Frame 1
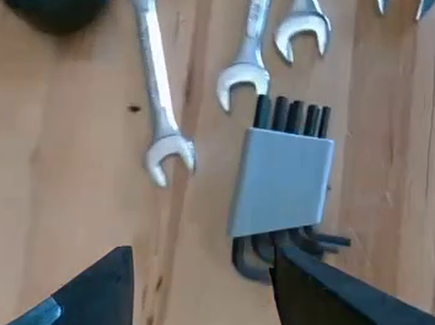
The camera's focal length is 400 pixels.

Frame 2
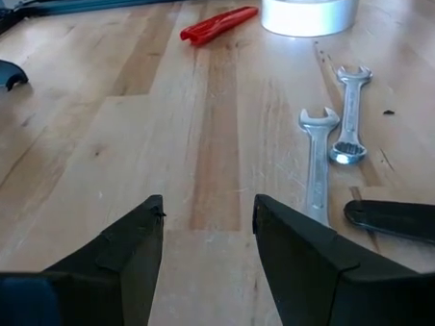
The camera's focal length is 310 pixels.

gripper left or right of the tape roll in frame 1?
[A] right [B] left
A
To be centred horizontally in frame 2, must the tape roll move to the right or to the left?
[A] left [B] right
A
